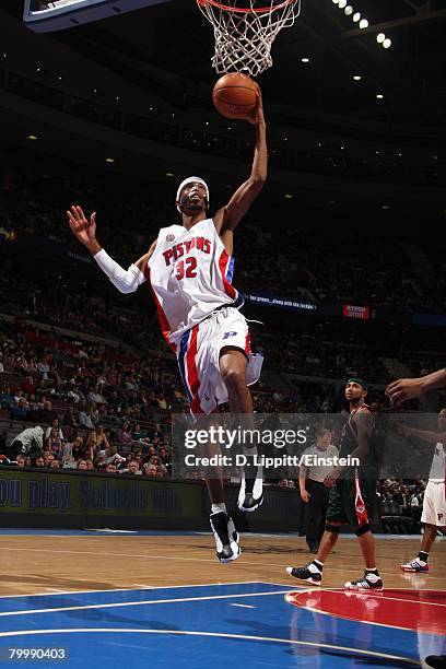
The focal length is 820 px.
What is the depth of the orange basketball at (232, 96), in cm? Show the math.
Opposite edges: (235, 72), (235, 119)
Actual size: about 31.1 cm
Size in pixels = 119 - 72 = 47 px
Distance = focal length * actual size / size in pixels = 820 * 31.1 / 47 = 542.6 cm
